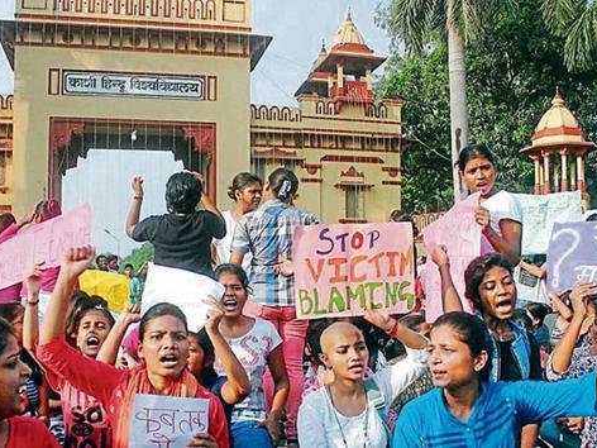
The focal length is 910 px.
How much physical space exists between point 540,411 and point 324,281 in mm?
1804

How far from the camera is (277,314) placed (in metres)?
5.33

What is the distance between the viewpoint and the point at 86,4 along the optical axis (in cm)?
2297

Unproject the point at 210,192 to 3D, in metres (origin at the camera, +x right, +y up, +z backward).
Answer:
(-2.25, 0.79, -23.13)

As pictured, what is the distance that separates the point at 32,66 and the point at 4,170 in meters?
2.70

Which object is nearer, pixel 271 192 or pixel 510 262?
pixel 510 262

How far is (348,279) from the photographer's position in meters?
4.75

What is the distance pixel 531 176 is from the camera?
25319 millimetres

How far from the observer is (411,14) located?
16.8 meters

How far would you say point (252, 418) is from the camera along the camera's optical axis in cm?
431

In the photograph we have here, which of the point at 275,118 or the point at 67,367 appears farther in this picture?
the point at 275,118

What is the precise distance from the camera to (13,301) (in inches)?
194

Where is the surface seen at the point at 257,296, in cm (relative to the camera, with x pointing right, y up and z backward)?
(-24, -43, -539)

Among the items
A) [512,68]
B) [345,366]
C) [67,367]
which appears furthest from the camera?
[512,68]

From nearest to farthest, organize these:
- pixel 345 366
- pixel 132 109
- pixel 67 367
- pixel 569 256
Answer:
1. pixel 67 367
2. pixel 345 366
3. pixel 569 256
4. pixel 132 109

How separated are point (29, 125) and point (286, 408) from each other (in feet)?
62.0

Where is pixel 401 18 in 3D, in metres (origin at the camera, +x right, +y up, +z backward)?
(1.91, 3.82, -16.94)

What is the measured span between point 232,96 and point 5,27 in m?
5.98

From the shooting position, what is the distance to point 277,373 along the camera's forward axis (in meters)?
4.64

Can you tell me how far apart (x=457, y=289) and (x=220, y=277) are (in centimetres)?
120

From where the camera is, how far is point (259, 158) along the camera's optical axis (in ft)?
78.6

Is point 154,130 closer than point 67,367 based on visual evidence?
No

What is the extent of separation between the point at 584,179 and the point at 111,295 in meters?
19.8
